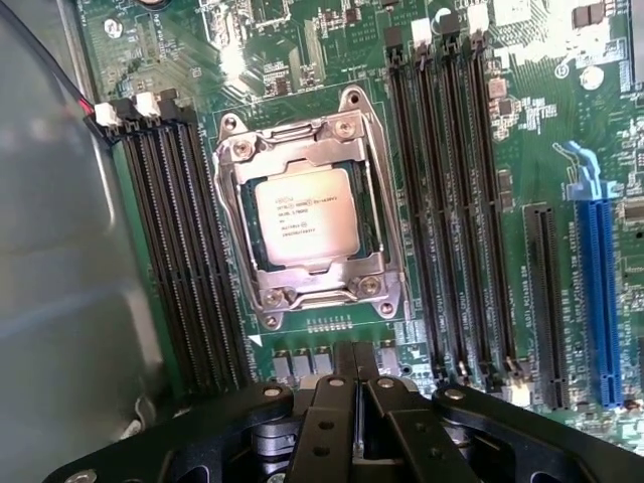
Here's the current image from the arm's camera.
**Taking 300 mm as the threshold, is the cpu at (307, 216) beyond it from the camera? True or false?**
False.

**Given the spot at (29, 286) and the spot at (228, 260), return the one closer to the camera.**
The spot at (29, 286).

**Of the spot at (610, 112) and the spot at (118, 381), which is a longer way from the camera?**
The spot at (118, 381).

**Are the camera and the spot at (293, 215) separated by more than 300 mm? True or false?**
False.

